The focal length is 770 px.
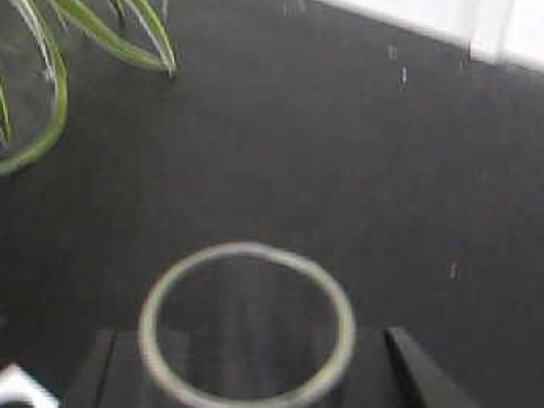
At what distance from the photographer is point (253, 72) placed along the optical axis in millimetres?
707

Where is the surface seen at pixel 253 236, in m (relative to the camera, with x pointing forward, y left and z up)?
(0.529, 0.013, -0.022)

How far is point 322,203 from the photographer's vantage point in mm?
558

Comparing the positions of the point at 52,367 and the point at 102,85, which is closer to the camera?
the point at 52,367

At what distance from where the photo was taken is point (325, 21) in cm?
79.0

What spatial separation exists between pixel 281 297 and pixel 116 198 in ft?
1.537

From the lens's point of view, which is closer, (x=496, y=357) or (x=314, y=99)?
(x=496, y=357)

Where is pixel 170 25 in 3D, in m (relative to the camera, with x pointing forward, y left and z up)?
(0.775, 0.103, 0.180)

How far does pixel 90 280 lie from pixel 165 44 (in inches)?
10.58

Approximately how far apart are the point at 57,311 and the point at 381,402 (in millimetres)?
400

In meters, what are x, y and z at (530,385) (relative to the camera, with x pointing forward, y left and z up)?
(0.436, -0.141, -0.099)

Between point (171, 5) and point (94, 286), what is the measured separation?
0.417 metres

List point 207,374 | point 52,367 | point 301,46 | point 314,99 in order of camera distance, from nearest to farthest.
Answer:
point 207,374
point 52,367
point 314,99
point 301,46

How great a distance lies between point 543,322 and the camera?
0.472m

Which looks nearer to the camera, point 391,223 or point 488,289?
point 488,289

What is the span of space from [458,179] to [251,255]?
0.492 meters

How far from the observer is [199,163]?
0.594 meters

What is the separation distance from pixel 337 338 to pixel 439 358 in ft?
1.218

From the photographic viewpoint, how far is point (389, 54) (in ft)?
2.411

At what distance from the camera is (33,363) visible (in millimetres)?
442

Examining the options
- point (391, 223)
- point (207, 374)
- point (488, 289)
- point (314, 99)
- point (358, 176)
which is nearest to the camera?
point (207, 374)

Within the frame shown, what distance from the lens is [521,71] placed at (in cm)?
70.6

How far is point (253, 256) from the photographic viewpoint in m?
0.110
